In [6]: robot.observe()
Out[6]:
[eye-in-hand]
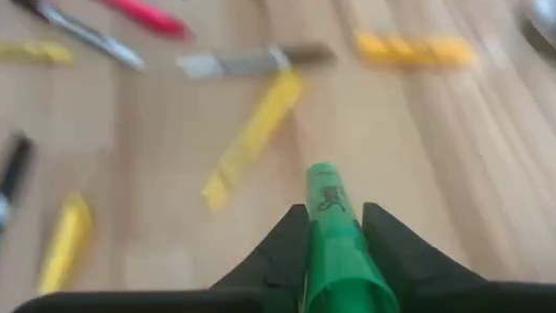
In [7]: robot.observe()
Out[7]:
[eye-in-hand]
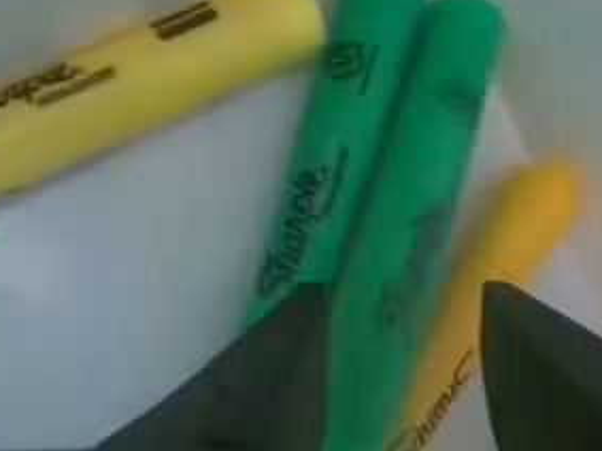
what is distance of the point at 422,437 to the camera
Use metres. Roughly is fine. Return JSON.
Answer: {"estimate_m": 0.15}
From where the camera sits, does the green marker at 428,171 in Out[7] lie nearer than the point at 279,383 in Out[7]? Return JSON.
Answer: {"estimate": false}
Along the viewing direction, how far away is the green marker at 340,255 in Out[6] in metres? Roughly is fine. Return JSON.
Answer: {"estimate_m": 0.07}
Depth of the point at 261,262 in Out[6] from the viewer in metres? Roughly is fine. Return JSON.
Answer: {"estimate_m": 0.07}
